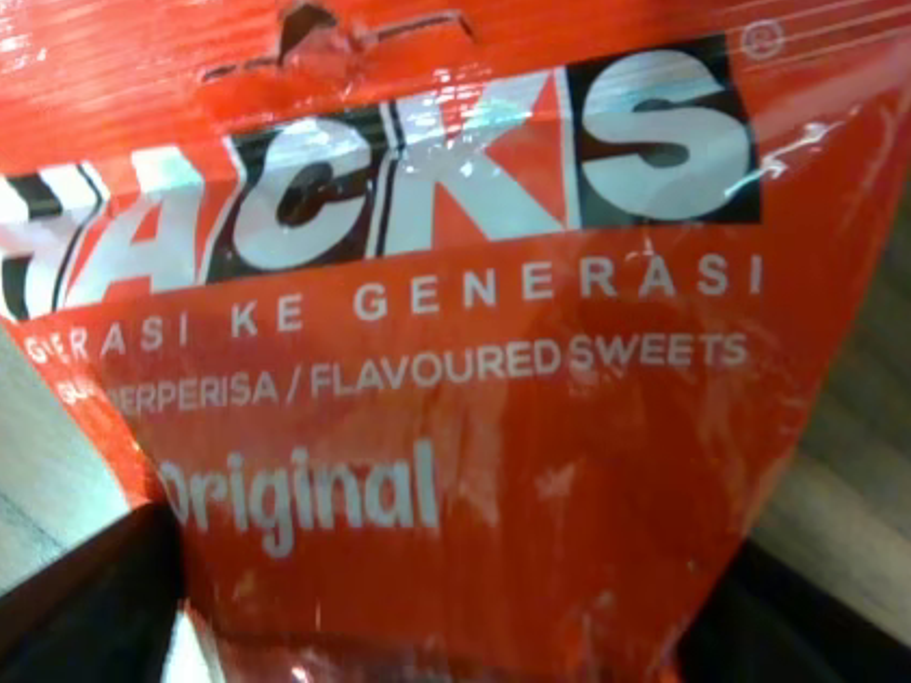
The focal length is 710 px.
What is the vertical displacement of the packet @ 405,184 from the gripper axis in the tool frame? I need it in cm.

up by 4.9

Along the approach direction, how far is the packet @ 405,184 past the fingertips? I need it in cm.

0.5

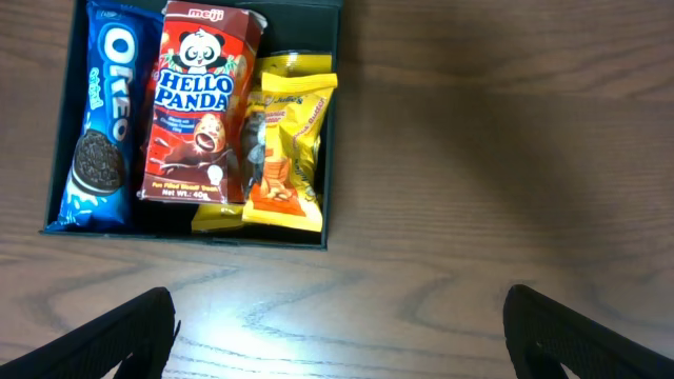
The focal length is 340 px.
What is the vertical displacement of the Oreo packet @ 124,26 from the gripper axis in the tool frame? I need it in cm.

up by 7.6

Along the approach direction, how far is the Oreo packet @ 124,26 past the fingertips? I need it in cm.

20.3

